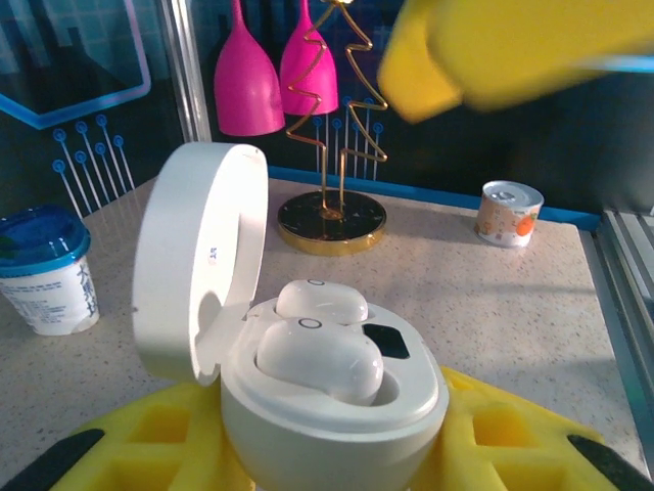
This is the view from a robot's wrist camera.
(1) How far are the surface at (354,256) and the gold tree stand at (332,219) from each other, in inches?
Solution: 2.7 in
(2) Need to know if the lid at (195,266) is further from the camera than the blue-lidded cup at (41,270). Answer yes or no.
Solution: no
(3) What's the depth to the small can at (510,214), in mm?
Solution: 502 mm
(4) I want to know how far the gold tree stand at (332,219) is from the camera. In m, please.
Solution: 0.555 m
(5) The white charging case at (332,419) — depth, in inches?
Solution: 2.1 in
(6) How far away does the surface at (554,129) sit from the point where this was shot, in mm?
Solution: 579 mm
